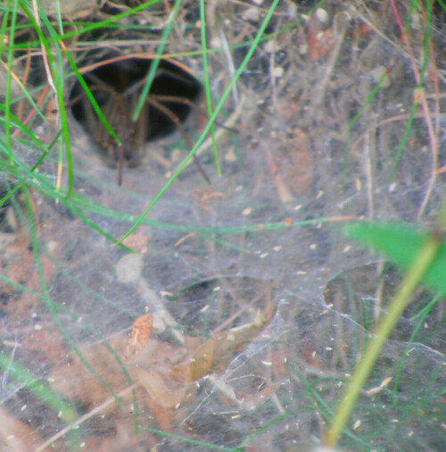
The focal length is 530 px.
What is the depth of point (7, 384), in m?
0.098
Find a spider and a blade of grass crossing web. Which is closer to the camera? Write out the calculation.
Spider: pixel (123, 104), depth ≈ 12.7 cm
Blade of grass crossing web: pixel (46, 295), depth ≈ 10.4 cm
Compare the depths: 10.4 < 12.7
Closer: blade of grass crossing web
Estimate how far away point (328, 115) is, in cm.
11.3
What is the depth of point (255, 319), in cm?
10.8
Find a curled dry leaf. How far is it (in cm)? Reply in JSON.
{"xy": [153, 364], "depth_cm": 10.3}
